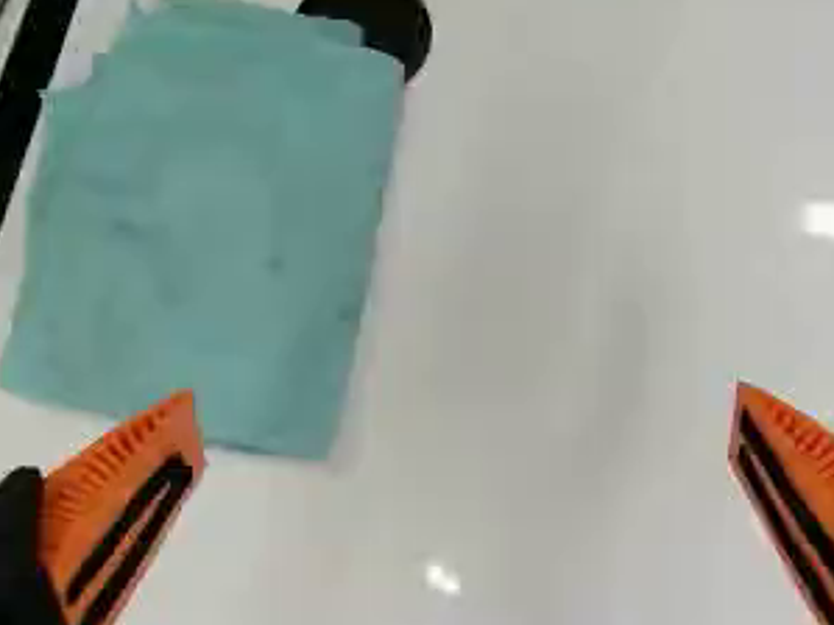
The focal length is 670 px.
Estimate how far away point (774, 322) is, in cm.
38.1
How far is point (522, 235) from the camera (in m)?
0.392
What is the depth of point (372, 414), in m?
0.372
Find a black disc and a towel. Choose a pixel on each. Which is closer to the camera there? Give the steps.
Black disc: at (377, 9), depth ~ 41.9 cm
Towel: at (218, 216), depth ~ 37.9 cm
Compare the depths: 37.9 < 41.9
Answer: towel
